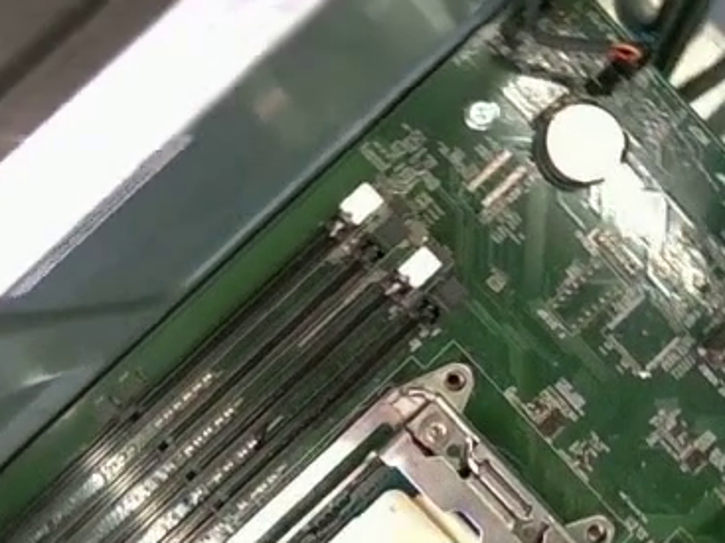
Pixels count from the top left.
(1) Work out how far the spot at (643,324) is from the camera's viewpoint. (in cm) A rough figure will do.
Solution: approx. 21 cm
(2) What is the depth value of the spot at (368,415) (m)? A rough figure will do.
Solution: approx. 0.20 m
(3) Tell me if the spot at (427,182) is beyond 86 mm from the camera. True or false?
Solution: true
